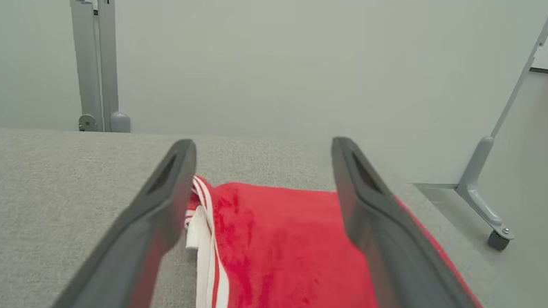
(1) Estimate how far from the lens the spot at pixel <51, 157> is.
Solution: 33.9 centimetres
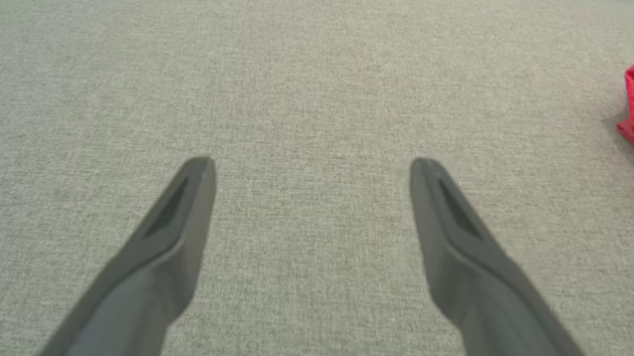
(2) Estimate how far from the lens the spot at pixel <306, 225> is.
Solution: 22.0 centimetres
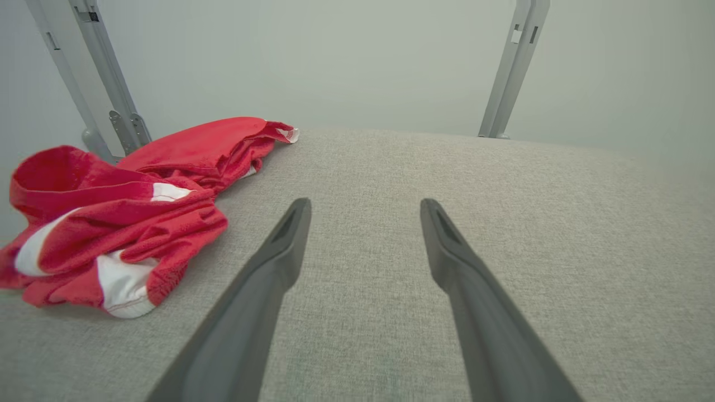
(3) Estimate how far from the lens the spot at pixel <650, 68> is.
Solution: 59.8 centimetres
